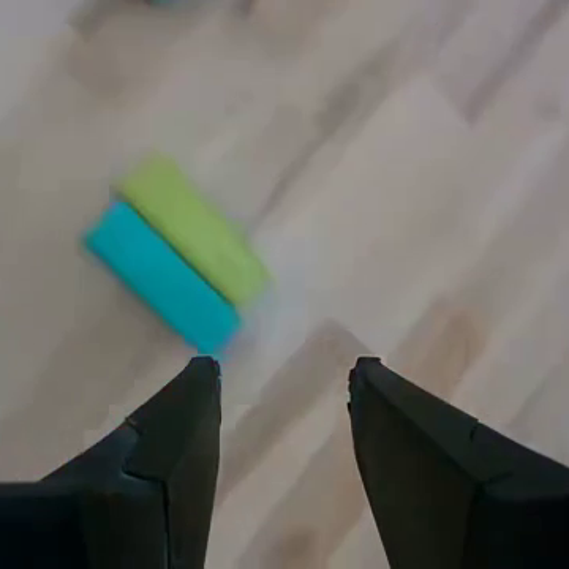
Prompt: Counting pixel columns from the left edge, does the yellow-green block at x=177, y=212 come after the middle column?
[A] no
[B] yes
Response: A

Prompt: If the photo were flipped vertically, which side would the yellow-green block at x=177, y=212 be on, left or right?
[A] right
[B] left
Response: B

